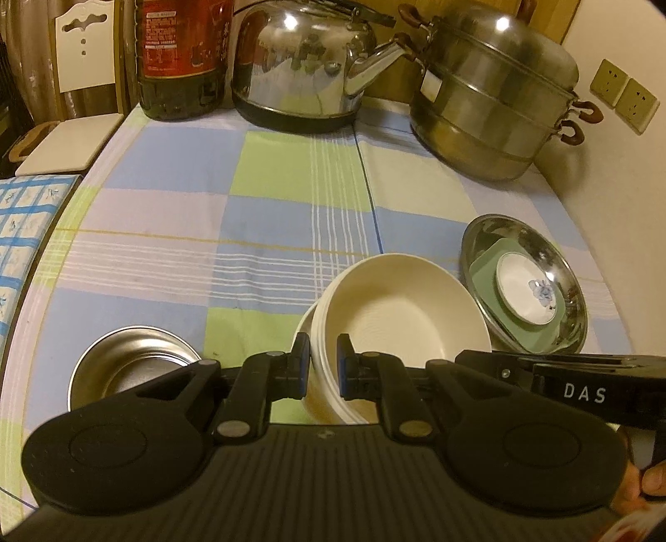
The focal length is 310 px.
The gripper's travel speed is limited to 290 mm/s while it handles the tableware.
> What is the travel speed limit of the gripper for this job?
The travel speed limit of the gripper is 290 mm/s.
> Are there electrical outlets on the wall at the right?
Yes, there are electrical outlets on the wall at the right.
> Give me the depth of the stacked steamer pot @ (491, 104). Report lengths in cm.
approximately 36 centimeters
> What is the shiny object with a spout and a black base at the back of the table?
A kettle
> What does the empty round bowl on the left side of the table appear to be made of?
Shiny metal
